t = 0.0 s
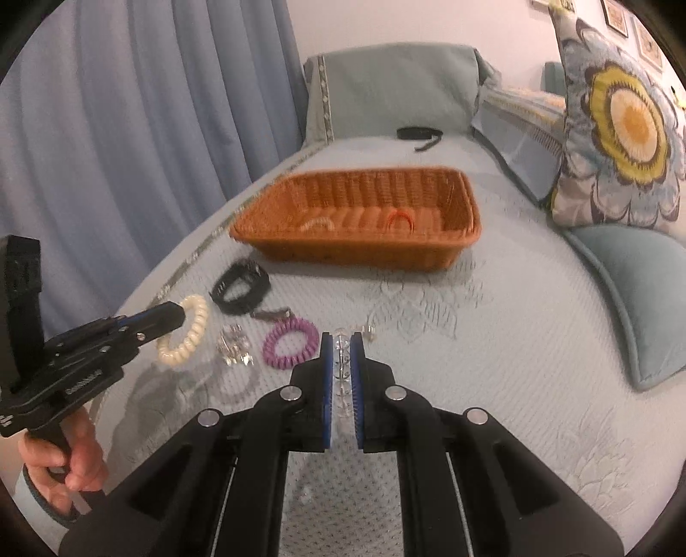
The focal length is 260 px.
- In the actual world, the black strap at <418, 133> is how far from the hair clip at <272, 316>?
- around 91.9 cm
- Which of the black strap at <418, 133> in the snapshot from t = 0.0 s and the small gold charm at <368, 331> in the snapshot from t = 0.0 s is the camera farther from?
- the black strap
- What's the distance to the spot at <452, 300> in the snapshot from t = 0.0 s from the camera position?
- around 24.5 cm
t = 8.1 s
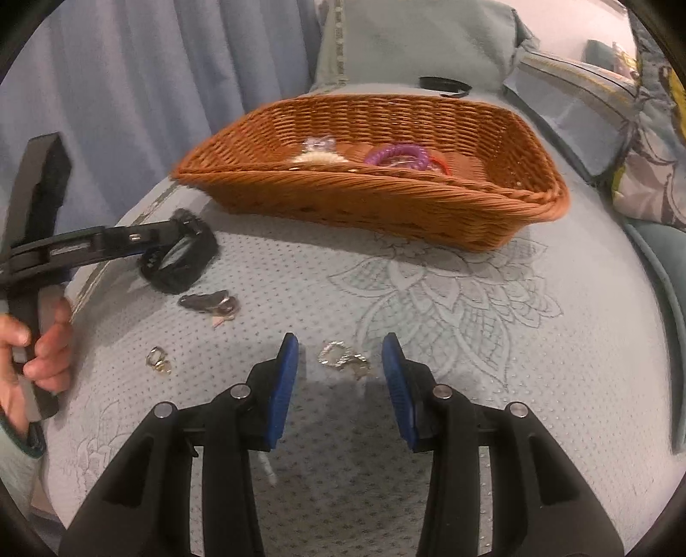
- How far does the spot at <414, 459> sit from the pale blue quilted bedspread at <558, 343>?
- around 10.3 cm
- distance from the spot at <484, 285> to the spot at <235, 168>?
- around 17.0 cm
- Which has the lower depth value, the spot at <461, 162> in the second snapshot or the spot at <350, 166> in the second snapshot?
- the spot at <350, 166> in the second snapshot
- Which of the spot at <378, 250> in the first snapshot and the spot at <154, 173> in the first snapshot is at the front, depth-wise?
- the spot at <378, 250> in the first snapshot
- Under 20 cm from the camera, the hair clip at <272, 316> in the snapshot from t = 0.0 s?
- no
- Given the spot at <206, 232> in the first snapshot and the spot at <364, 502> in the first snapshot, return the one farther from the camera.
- the spot at <206, 232> in the first snapshot
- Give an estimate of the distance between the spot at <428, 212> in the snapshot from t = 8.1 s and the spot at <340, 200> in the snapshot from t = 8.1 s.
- around 5.1 cm
